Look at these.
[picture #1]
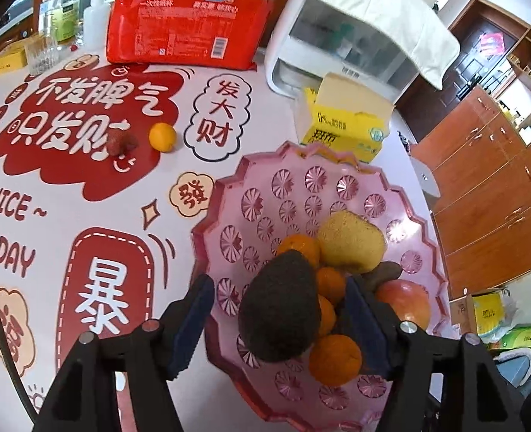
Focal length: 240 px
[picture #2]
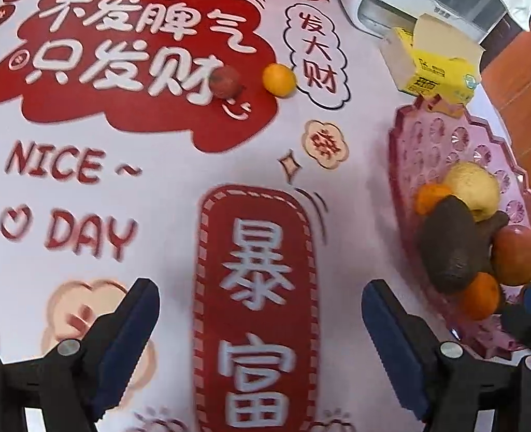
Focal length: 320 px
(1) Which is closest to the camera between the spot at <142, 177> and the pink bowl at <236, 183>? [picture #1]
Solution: pink bowl at <236, 183>
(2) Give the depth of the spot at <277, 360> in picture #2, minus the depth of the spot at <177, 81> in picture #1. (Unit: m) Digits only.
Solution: -0.112
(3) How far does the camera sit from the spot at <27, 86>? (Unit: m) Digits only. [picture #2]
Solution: 0.231
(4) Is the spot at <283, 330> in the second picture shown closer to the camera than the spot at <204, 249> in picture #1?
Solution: Nope.
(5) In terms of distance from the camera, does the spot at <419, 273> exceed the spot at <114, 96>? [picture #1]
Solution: Nope.
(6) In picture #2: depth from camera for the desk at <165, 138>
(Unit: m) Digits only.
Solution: 0.256
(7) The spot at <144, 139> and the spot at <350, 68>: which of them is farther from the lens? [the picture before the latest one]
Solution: spot at <350, 68>
